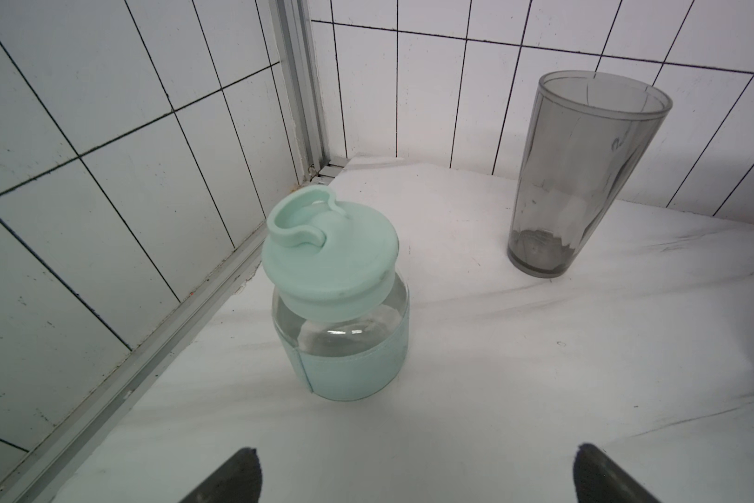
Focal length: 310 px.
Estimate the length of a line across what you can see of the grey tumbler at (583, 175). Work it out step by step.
Real span ≈ 7.2 cm
Edges: (526, 140), (616, 195)
Span in the image = √((616 - 526)² + (195 - 140)²) = 105 px
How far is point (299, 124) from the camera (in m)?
0.42
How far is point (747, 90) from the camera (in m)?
0.29
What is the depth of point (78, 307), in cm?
22.9
